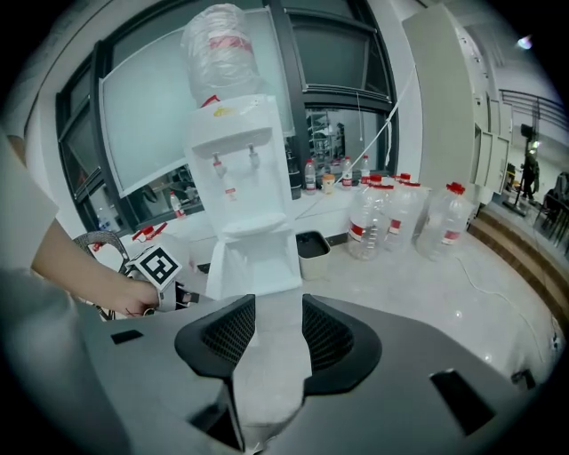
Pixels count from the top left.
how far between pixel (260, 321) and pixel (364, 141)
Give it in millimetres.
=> 1647 mm
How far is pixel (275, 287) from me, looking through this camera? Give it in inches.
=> 27.0 in
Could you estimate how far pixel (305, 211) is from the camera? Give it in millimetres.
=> 802 mm
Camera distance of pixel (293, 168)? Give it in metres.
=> 0.763 m
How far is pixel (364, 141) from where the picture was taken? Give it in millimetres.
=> 1068 mm
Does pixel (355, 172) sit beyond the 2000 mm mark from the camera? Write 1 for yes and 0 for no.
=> 0
